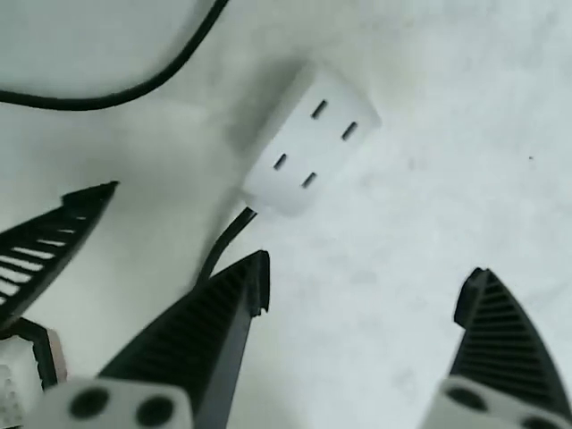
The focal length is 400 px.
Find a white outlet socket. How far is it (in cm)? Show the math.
Position in the image: (313, 144)
Edges: (247, 205), (353, 83)
Span in the image = sqrt((353 - 247)^2 + (205 - 83)^2) = 162 px
True span: about 6.2 cm
Distance from the camera = focal length * true span / span in the image = 400 * 6.2 / 162 = 15.3 cm
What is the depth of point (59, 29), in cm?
13.4
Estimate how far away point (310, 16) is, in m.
0.129
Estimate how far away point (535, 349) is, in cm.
9.0
